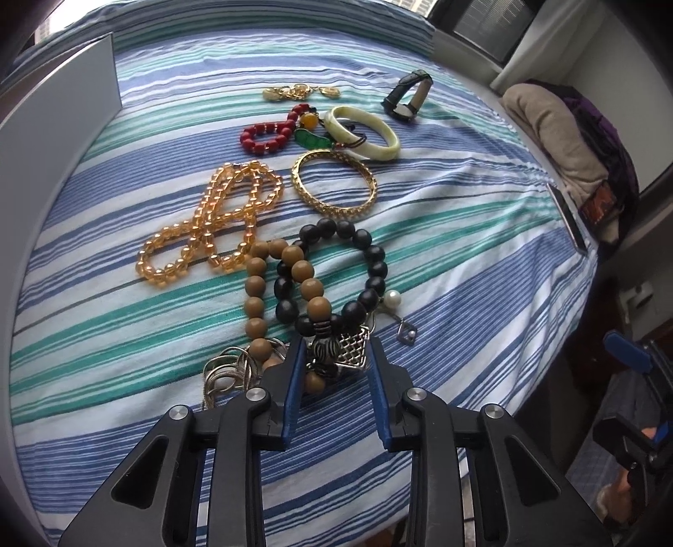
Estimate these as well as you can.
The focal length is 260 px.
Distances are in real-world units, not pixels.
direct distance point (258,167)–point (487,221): 225 millimeters
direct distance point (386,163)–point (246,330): 186 millimeters
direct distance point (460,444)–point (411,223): 163 millimeters
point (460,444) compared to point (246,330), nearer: point (460,444)
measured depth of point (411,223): 193 millimeters
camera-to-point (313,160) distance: 192 millimeters
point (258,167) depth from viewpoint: 165 millimeters
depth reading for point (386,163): 217 millimeters
